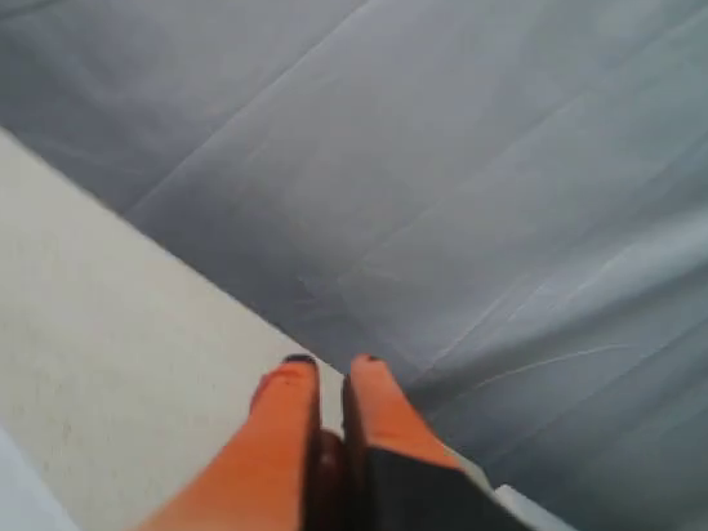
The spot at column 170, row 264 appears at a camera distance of 0.53 metres.
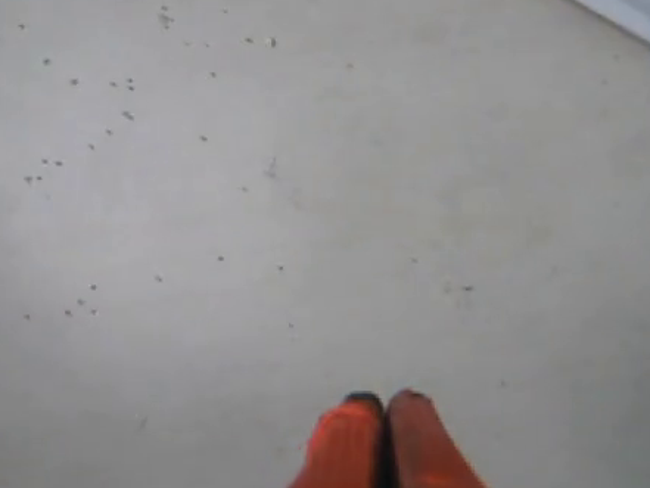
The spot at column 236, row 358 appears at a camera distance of 0.27 metres.
